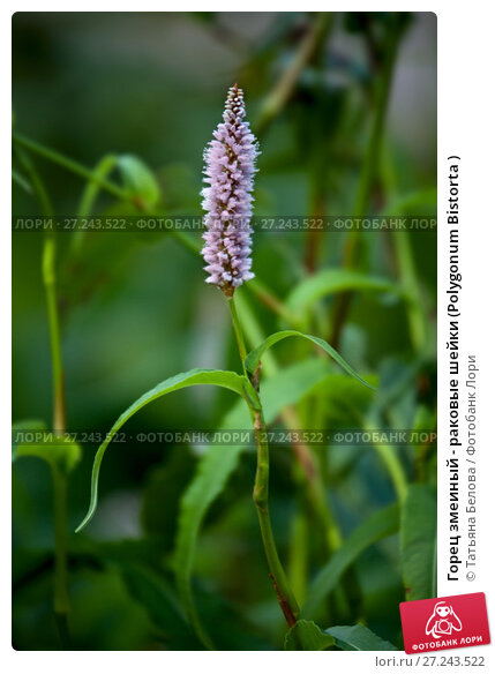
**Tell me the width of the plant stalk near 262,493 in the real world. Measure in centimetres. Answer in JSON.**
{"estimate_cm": 0.4}

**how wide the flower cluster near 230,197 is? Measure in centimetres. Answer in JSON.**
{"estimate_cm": 1.4}

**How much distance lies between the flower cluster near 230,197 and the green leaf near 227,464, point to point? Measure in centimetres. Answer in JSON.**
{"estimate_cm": 9.7}

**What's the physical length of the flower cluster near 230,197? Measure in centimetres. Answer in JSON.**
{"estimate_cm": 5.9}

